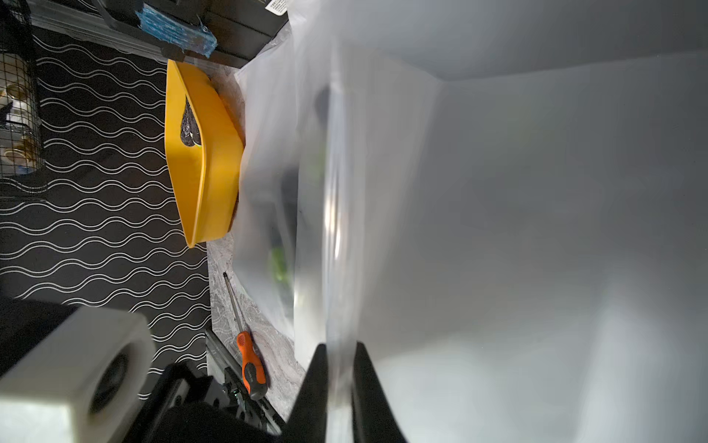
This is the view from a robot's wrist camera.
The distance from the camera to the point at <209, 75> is 55.2 cm.
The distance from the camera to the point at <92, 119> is 57.5 cm.
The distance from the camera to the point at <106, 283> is 57.9 cm.
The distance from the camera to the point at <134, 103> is 63.0 cm.
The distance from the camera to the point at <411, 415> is 6.2 cm.
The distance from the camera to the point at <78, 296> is 54.9 cm.
